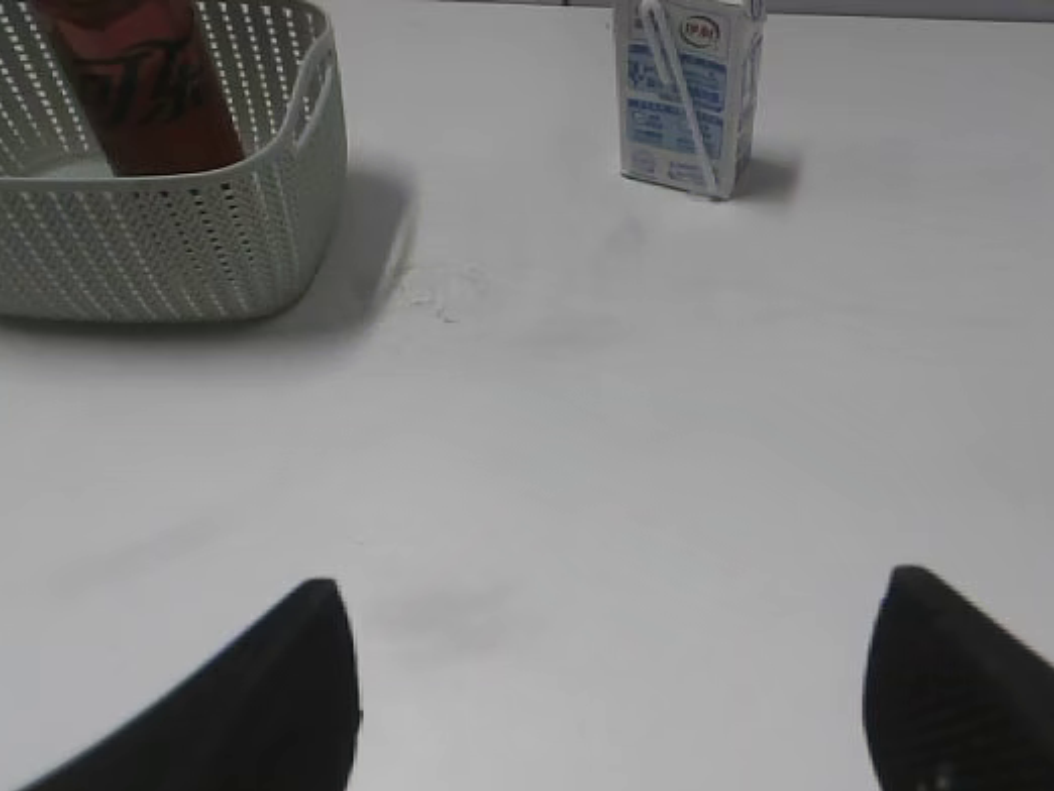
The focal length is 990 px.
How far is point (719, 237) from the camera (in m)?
0.513
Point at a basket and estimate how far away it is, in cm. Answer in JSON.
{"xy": [178, 241], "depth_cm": 41.7}
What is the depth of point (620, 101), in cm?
51.3
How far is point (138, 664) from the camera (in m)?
0.371
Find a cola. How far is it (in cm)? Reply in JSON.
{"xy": [148, 91], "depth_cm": 39.8}
